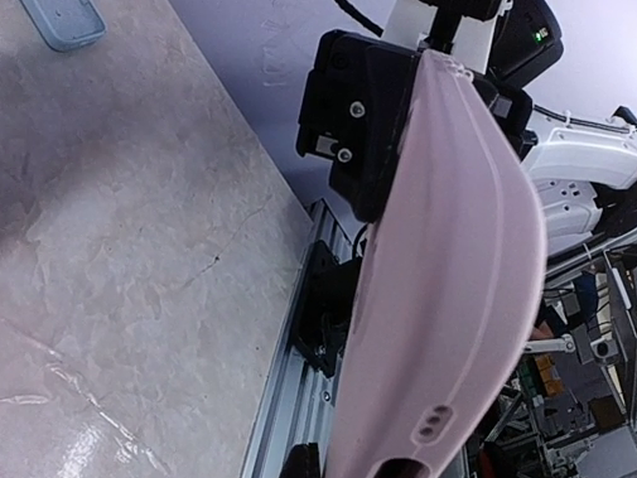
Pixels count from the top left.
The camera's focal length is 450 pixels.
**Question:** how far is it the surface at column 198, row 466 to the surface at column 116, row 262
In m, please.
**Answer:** It comes to 0.141 m.

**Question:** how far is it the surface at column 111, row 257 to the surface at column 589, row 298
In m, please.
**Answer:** It comes to 0.751 m.

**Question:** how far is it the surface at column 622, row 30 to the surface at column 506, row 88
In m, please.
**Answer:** It comes to 0.514 m.

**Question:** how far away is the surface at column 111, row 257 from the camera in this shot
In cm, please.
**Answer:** 26.9 cm from the camera.

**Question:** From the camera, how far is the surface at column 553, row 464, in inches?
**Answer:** It's about 105.9 in away.

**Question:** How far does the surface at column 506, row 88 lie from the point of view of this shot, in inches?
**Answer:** Depth: 7.1 in.

